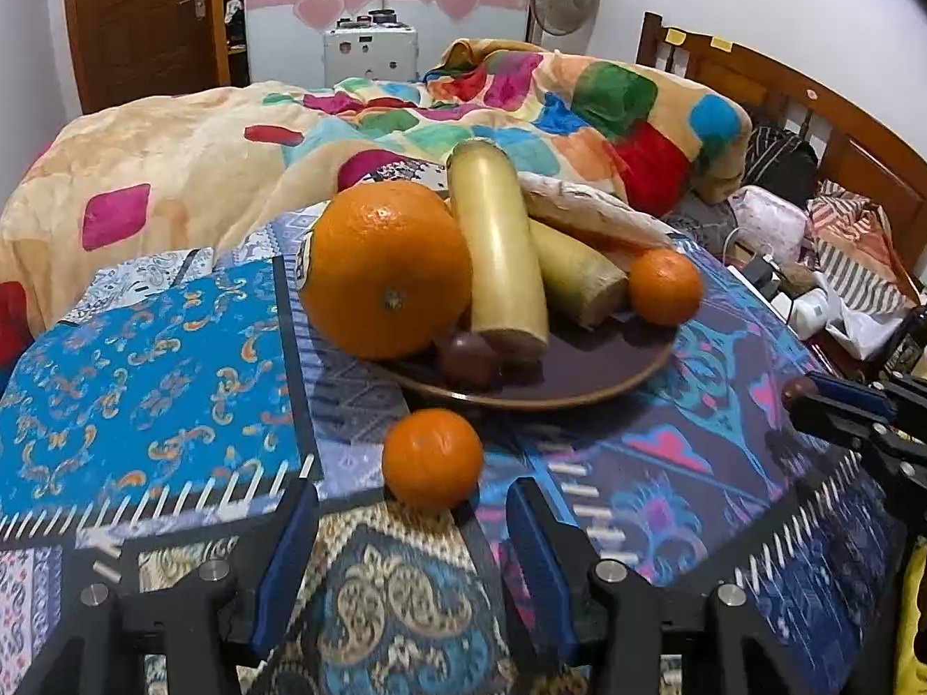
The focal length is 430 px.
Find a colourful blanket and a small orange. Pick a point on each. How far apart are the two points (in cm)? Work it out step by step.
Colourful blanket: pixel (151, 176), depth ≈ 40.1 cm
Small orange: pixel (430, 453), depth ≈ 12.9 cm
Difference across the image ≈ 41.5 cm
Depth difference = 40.1 - 12.9 = 27.2 cm
Straight-line distance = √(difference across the image² + depth difference²) = √(41.5² + 27.2²) = 49.6 cm
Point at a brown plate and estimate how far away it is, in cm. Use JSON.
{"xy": [585, 368], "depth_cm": 17.4}
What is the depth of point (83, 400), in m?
0.17
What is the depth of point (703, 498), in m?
0.14
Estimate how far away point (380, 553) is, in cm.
13.1
